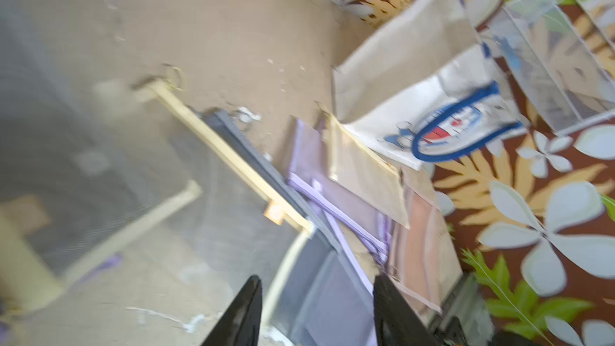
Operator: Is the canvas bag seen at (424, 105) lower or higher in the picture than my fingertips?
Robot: higher
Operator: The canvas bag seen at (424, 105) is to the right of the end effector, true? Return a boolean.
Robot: true
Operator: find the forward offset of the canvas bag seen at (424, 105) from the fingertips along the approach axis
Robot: about 32.2 cm
